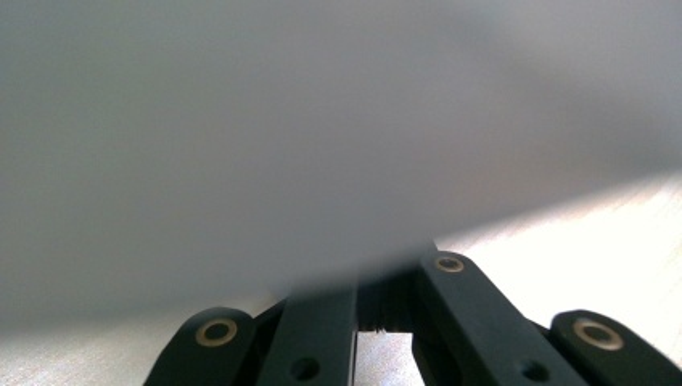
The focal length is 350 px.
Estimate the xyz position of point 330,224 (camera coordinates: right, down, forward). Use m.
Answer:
(-0.004, 0.012, 0.135)

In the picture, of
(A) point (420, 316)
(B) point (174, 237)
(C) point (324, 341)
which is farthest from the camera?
(B) point (174, 237)

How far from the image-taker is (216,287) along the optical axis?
4.37 inches

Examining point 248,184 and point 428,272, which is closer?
point 428,272

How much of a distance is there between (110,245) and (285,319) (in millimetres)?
86

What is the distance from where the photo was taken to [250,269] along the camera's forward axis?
11.7 cm

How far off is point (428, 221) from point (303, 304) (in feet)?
0.297

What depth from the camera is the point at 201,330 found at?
0.199ft

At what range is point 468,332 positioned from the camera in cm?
5.4

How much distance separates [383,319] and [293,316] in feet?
0.104

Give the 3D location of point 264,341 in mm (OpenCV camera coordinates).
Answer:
(-14, 27, 64)

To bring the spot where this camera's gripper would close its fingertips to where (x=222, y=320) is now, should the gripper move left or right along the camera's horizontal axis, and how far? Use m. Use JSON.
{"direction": "left", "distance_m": 0.031}

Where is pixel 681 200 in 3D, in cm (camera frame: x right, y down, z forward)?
(17.4, 0.4, 17.8)

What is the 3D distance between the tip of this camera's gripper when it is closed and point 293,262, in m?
0.034

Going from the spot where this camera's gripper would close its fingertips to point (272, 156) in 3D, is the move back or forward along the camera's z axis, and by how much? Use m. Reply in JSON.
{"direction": "forward", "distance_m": 0.050}

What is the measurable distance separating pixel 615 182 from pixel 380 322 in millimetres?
153

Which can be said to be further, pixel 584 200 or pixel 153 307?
pixel 584 200

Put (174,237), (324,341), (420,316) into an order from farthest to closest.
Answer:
1. (174,237)
2. (420,316)
3. (324,341)

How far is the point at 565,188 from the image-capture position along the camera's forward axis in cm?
16.3

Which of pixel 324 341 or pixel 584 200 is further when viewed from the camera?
pixel 584 200

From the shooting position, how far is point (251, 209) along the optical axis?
0.453ft

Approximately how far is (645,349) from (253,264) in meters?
0.101

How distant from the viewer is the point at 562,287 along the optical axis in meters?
0.130

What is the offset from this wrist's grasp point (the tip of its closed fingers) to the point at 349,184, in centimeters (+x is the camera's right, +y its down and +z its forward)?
(-0.6, -1.1, 3.7)

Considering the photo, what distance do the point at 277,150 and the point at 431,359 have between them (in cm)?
11.7

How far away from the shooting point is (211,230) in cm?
12.5

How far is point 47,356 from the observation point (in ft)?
0.288
